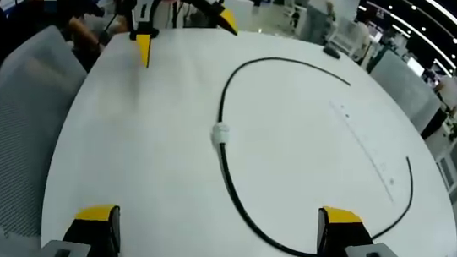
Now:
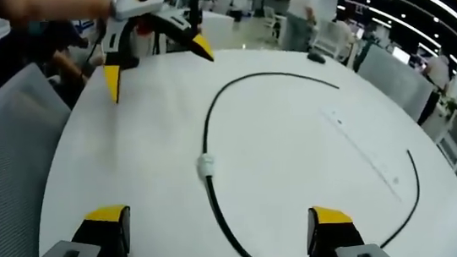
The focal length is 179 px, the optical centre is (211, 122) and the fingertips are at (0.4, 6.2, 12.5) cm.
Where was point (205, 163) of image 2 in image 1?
[219, 131]
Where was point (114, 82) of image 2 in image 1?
[146, 49]
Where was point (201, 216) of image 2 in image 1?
[211, 183]
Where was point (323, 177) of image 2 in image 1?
[327, 166]
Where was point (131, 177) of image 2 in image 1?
[146, 139]
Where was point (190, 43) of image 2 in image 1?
[217, 17]
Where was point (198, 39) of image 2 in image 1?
[225, 14]
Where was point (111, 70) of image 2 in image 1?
[143, 38]
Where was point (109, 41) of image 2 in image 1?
[140, 11]
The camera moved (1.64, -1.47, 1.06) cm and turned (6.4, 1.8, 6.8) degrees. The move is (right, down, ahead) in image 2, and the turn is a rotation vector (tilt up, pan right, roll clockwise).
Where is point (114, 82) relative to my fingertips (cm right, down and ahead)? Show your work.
Match in image 1: (146, 49)
Lens distortion: too large to triangulate
Depth ~ 21.2 cm
Right of the camera ~ -13.1 cm
Down from the camera ~ -5.4 cm
Offset = (right, down, depth) - fingertips = (-13.1, -5.4, 21.2) - (0.4, 6.2, 12.5) = (-13.5, -11.6, 8.7) cm
Is that point where the fingertips would close? no
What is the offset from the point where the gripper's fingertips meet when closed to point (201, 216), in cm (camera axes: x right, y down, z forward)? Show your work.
Match in image 1: (211, 183)
Lens distortion: too large to triangulate
Depth ~ 18.9 cm
Right of the camera ~ -1.2 cm
Down from the camera ~ 11.0 cm
Offset = (right, down, depth) - fingertips = (-1.2, 11.0, 18.9) - (0.4, 6.2, 12.5) = (-1.6, 4.8, 6.4) cm
Is that point where the fingertips would close? no
